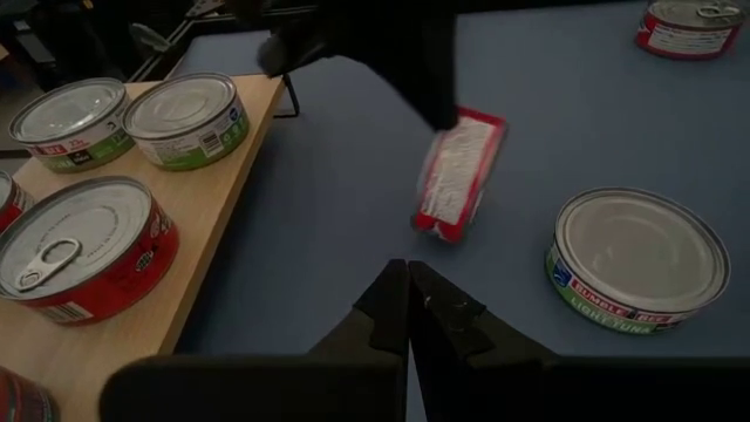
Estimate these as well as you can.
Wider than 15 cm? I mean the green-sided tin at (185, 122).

no

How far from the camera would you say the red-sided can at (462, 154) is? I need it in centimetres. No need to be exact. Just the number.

22

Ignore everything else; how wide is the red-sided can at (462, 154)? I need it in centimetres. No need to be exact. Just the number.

4

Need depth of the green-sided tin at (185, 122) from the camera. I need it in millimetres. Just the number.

267

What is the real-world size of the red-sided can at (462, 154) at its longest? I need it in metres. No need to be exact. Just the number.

0.07

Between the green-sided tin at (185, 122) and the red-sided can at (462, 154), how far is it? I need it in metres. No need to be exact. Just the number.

0.19

